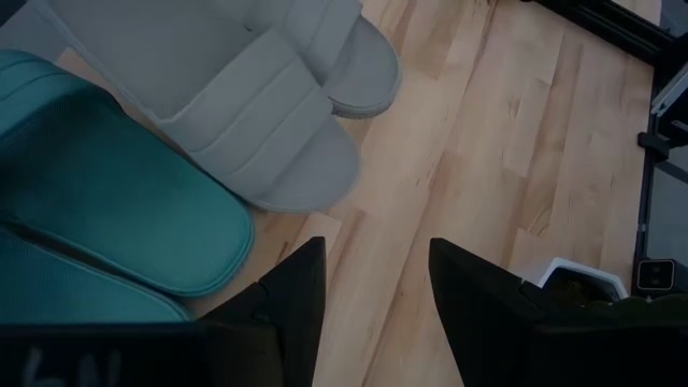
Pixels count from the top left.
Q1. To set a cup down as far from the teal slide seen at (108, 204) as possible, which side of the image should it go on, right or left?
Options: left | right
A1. right

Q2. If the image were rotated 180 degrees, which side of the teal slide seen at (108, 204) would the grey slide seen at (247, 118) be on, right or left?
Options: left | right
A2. left

